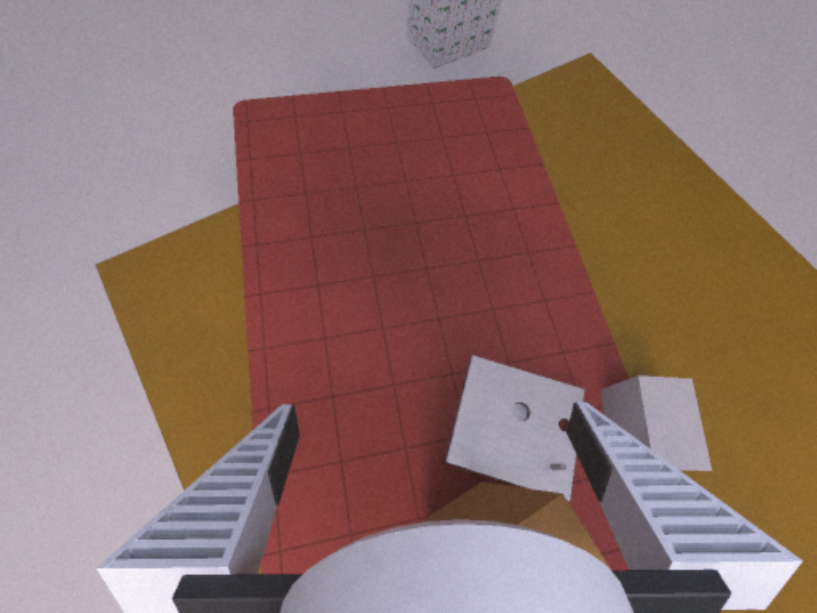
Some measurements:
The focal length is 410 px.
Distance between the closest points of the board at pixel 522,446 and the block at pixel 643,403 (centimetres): 2
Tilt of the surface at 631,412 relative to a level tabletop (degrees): 90
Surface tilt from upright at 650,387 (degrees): 89
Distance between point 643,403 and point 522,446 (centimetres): 9
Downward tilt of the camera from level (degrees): 68
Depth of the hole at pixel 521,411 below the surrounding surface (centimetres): 1
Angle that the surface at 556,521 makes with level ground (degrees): 0
